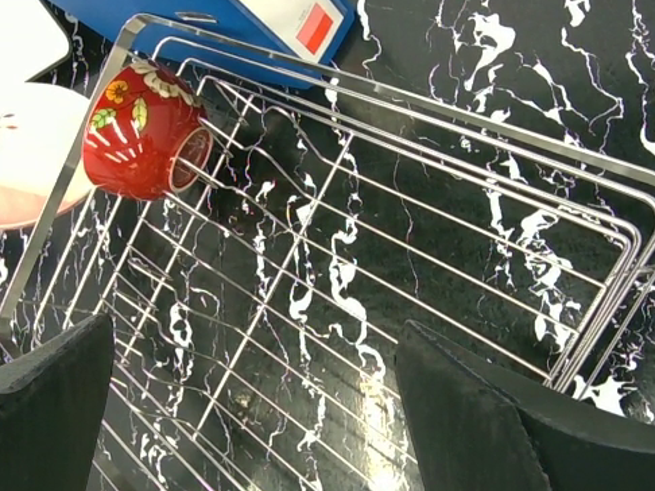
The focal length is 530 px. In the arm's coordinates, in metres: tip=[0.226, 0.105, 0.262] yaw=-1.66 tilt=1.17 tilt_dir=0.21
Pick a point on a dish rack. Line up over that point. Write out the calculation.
Dish rack: pixel (356, 207)
Spot straight below the gripper: (467, 355)
Gap right in the image: about -0.073 m
Gap up in the image: about 0.116 m
Image right, in the arm's axes = (cos(yaw), sin(yaw)) = (cos(-1.66), sin(-1.66)) = (-0.089, -0.996)
Image up, in the arm's axes = (-sin(yaw), cos(yaw)) = (0.996, -0.089)
Move = gap right * image right + gap up * image up = -0.073 * (-0.089, -0.996) + 0.116 * (0.996, -0.089) = (0.122, 0.062) m
Goal = tip + move = (0.226, 0.105) + (0.122, 0.062) = (0.348, 0.167) m
Length of the move = sqrt(0.122^2 + 0.062^2) = 0.137 m
Lined up before moving (within 0.02 m)? 0.137 >= 0.02, so no
